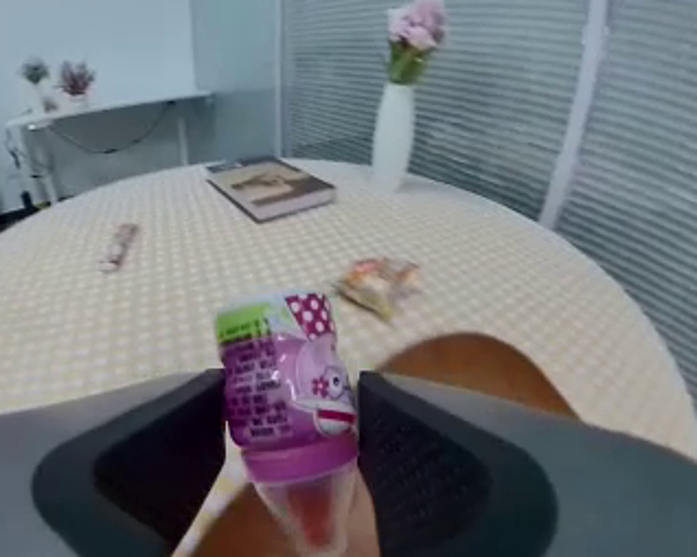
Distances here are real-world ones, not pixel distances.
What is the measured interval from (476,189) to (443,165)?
111mm

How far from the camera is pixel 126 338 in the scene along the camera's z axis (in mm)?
292

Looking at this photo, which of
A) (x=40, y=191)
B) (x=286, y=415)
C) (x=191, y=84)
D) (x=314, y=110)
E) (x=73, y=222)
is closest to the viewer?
(x=286, y=415)

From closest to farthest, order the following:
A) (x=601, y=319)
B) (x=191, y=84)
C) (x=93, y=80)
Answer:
(x=601, y=319) < (x=93, y=80) < (x=191, y=84)

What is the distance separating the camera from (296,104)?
3.848 ft

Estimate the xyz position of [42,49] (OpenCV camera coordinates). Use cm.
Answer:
(-178.6, -128.1, 114.6)

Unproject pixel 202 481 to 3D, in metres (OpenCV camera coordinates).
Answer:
(-0.040, 0.061, 0.087)

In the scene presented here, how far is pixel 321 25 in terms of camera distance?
91.7 cm

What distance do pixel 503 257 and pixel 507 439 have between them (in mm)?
461

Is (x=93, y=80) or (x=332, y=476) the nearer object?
(x=332, y=476)

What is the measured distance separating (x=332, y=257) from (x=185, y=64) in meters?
2.119

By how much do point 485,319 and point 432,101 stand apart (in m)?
0.647

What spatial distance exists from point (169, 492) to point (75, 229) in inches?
22.05

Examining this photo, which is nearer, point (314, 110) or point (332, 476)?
point (332, 476)

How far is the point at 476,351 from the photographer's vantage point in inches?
8.50

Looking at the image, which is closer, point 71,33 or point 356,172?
point 356,172

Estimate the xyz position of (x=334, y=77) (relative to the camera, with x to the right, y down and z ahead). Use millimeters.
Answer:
(-34, -670, 983)

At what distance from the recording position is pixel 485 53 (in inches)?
24.79

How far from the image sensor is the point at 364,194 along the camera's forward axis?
0.629 meters

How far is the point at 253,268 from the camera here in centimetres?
40.9

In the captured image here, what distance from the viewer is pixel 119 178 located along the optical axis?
1845mm

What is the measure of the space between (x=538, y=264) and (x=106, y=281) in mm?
591

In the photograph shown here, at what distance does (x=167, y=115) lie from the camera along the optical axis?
180.5 cm
